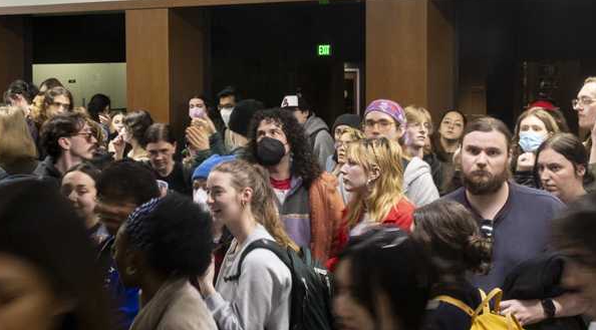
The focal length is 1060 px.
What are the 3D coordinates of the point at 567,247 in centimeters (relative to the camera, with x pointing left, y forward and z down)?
(-48, 190, 15)

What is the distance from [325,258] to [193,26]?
7.94m

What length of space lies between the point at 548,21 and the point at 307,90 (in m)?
3.67

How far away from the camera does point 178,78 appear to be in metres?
12.9

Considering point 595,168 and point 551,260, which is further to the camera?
point 595,168

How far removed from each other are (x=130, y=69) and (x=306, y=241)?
8020 mm

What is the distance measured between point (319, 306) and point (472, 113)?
9578 mm

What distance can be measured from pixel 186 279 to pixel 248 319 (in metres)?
0.78

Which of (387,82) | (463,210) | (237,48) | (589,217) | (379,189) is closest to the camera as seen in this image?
(589,217)

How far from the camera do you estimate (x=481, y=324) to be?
3205 millimetres

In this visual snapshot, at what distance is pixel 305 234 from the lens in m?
5.52

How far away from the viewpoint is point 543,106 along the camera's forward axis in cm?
800

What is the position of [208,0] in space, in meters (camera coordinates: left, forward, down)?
(1.05, 12.37, -1.93)

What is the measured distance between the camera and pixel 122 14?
16610 millimetres

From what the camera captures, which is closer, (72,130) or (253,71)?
(72,130)

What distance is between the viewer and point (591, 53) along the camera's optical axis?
13973 mm

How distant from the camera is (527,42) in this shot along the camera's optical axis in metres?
14.4

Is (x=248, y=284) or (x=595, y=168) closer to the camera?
(x=248, y=284)

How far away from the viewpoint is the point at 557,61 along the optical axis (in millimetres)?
14327

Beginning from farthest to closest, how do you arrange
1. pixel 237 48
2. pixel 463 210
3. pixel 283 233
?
pixel 237 48 > pixel 283 233 > pixel 463 210

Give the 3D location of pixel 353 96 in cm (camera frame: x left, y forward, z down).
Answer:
(-82, 1576, -101)

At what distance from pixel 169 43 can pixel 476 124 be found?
850 centimetres

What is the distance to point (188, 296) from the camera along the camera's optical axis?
281cm
